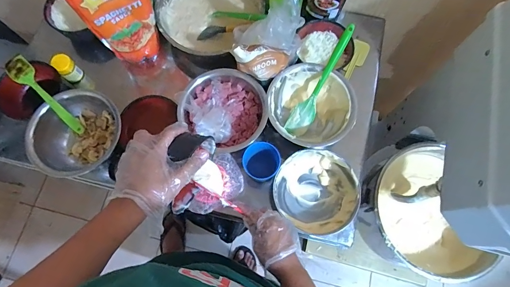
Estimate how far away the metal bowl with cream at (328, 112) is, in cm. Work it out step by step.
Edges: (268, 105), (357, 105)
True span ≈ 20.6 cm
Span in pixels = 357 - 268 = 89 px
Focal length ≈ 310 px
Depth = focal length * true span / span in pixels = 310 * 20.6 / 89 = 71.8 cm
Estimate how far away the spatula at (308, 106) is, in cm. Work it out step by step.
Edges: (355, 25), (286, 130)
True span ≈ 28.3 cm
Span in pixels = sqrt((355 - 286)^2 + (130 - 25)^2) = 126 px
Depth = focal length * true span / span in pixels = 310 * 28.3 / 126 = 69.6 cm
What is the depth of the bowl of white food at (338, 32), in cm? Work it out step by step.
Edges: (305, 22), (350, 61)
True span ≈ 14.6 cm
Span in pixels = sqrt((350 - 305)^2 + (61 - 22)^2) = 60 px
Depth = focal length * true span / span in pixels = 310 * 14.6 / 60 = 75.4 cm
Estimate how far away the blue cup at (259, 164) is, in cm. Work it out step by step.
Edges: (261, 141), (261, 182)
True span ≈ 8.9 cm
Span in pixels = 182 - 141 = 41 px
Depth = focal length * true span / span in pixels = 310 * 8.9 / 41 = 67.3 cm
